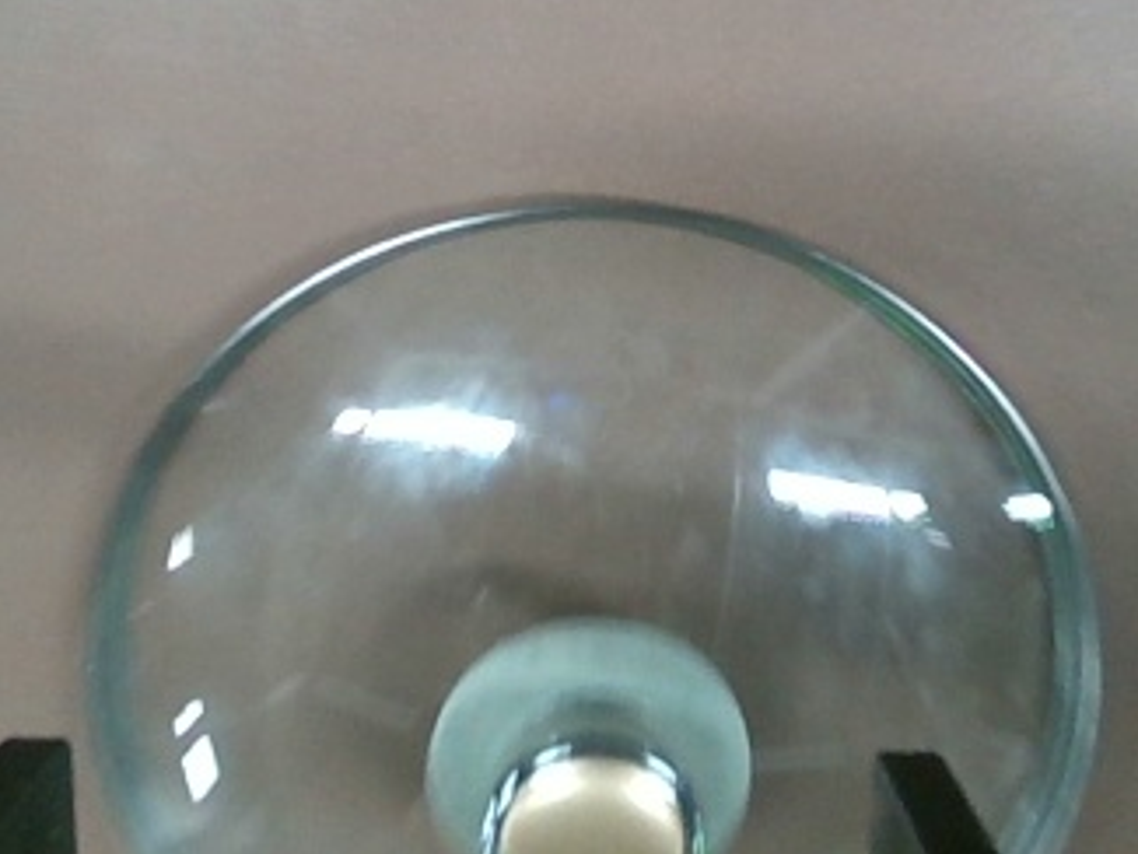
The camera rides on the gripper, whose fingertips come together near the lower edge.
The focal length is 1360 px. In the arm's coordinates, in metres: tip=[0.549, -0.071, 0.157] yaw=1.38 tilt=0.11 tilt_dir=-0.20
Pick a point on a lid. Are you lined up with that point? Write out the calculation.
Lid: at (583, 470)
Going straight down, the gripper lands at: (516, 454)
Error right in the picture ≈ 0.015 m
Error up in the picture ≈ -0.004 m
Picture right, in the arm's axes = (cos(yaw), sin(yaw)) = (cos(1.38), sin(1.38)) = (0.190, 0.982)
Picture up, in the arm's axes = (-sin(yaw), cos(yaw)) = (-0.982, 0.190)
Move = error right × picture right + error up × picture up = 0.015 × (0.190, 0.982) + (-0.004) × (-0.982, 0.190) = (0.007, 0.014) m
Goal = tip + move = (0.549, -0.071) + (0.007, 0.014) = (0.556, -0.057) m
Distance to move = √(0.007² + 0.014²) = 0.016 m
Lined up (within 0.02 m)? 0.016 < 0.02, so yes
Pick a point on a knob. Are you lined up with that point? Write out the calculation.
Knob: at (590, 831)
Going straight down, the gripper lands at: (516, 454)
Error right in the picture ≈ 0.014 m
Error up in the picture ≈ -0.063 m
Picture right, in the arm's axes = (cos(yaw), sin(yaw)) = (cos(1.38), sin(1.38)) = (0.190, 0.982)
Picture up, in the arm's axes = (-sin(yaw), cos(yaw)) = (-0.982, 0.190)
Move = error right × picture right + error up × picture up = 0.014 × (0.190, 0.982) + (-0.063) × (-0.982, 0.190) = (0.065, 0.002) m
Goal = tip + move = (0.549, -0.071) + (0.065, 0.002) = (0.614, -0.069) m
Distance to move = √(0.065² + 0.002²) = 0.065 m
Lined up (within 0.02 m)? 0.065 ≥ 0.02, so no
